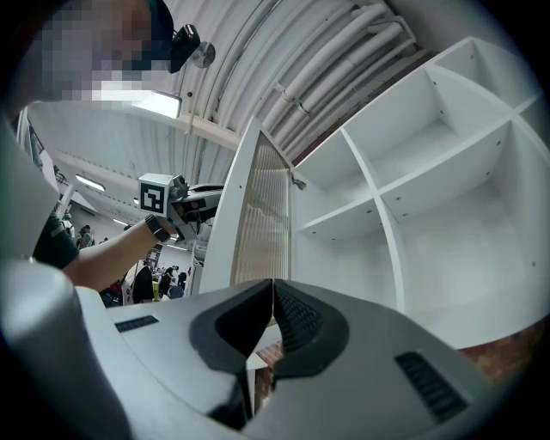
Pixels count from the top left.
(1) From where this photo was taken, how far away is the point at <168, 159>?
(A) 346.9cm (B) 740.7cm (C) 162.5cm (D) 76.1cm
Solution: C
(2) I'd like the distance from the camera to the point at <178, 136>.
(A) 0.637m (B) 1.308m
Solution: B
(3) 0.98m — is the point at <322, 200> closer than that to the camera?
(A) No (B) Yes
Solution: B
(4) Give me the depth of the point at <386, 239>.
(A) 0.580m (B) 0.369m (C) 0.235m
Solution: B
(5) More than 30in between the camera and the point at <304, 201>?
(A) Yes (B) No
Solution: B
